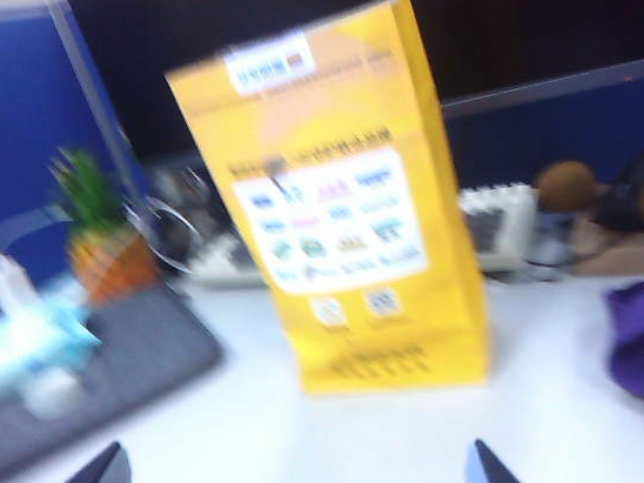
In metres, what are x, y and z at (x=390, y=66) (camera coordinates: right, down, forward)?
(0.040, -0.101, 0.307)

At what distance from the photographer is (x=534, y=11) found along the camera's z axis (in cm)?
45.3

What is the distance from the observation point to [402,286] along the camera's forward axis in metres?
0.368

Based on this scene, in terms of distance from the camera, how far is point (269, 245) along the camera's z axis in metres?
0.382

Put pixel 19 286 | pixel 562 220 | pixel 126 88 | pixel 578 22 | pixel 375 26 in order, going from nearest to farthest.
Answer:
pixel 375 26
pixel 578 22
pixel 562 220
pixel 126 88
pixel 19 286

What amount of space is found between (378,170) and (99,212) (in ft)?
1.717

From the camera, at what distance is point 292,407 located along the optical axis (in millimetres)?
449

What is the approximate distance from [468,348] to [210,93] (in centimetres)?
25.4

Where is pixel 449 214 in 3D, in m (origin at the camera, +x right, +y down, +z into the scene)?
(0.086, -0.018, 0.356)

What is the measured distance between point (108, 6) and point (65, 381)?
42.7cm

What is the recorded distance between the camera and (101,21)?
660 mm

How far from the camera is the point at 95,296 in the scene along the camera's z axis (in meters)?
0.755

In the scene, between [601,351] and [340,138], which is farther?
[601,351]

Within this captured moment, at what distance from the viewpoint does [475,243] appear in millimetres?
552

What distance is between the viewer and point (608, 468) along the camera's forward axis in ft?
1.002

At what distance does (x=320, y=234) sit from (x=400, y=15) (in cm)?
14.4

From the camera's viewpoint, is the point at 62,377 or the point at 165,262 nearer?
the point at 62,377

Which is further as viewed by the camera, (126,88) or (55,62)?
(55,62)

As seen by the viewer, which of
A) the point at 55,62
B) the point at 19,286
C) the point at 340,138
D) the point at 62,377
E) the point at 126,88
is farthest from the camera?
the point at 55,62

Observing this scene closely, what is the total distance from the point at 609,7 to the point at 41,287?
33.92 inches

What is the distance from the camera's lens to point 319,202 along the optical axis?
0.351 metres

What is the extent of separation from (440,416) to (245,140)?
0.782 ft

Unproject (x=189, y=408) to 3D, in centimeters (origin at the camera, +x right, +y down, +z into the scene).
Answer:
(-11.9, 15.1, 49.1)
